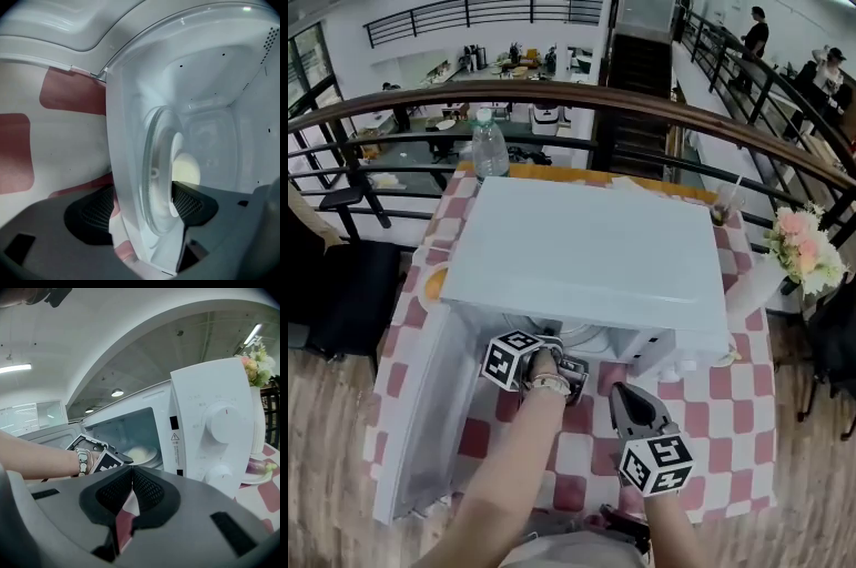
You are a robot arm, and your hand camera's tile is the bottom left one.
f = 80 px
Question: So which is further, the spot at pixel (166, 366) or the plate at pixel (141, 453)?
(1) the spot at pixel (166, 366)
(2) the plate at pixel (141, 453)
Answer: 1

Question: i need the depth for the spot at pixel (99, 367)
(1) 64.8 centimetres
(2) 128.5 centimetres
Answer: 2

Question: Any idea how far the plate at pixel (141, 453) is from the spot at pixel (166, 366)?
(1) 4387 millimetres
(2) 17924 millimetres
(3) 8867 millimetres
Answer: 1

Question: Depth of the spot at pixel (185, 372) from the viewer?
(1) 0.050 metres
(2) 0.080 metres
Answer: 2

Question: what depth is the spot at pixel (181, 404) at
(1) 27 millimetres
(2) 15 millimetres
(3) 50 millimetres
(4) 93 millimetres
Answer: 4

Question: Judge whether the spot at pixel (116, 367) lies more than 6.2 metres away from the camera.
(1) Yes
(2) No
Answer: 2

